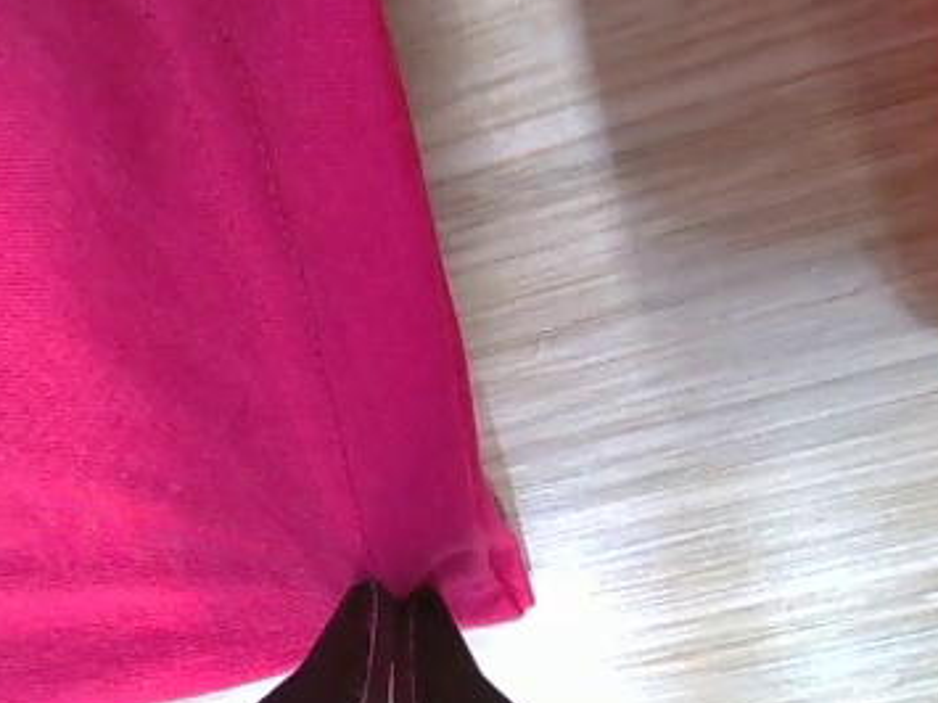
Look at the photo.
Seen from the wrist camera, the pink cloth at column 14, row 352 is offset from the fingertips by 0.05 m to the left.
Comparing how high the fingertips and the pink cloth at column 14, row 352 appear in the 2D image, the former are lower.
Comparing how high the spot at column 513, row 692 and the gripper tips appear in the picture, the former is lower.
